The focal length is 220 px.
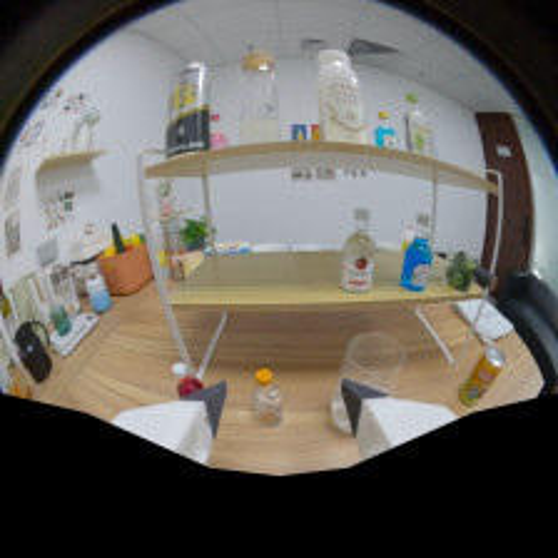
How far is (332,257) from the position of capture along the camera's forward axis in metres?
0.38

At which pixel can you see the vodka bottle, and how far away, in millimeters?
(359, 252), 231 millimeters

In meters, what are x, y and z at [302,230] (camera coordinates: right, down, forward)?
(0.225, -0.480, 2.039)

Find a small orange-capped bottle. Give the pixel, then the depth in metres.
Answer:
[267,399], 0.222 metres

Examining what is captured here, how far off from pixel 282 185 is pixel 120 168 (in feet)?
4.59

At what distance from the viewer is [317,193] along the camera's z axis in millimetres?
1876

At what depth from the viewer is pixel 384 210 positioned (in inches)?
74.52

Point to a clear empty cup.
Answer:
(372, 362)

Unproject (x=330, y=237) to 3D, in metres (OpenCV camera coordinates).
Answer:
(0.495, -0.415, 2.053)

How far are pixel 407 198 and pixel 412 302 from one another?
2.13 m

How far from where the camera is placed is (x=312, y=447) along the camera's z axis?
21.3cm

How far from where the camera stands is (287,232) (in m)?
2.06

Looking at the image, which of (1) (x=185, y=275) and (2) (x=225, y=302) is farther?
(1) (x=185, y=275)

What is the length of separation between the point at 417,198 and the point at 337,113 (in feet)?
7.34

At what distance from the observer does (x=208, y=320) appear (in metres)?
0.49

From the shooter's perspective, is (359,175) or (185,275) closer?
(185,275)

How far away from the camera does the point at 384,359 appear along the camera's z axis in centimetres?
21.7

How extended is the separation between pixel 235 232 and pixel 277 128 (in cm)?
196.5

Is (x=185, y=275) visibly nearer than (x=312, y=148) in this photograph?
No

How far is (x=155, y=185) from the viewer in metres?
1.16
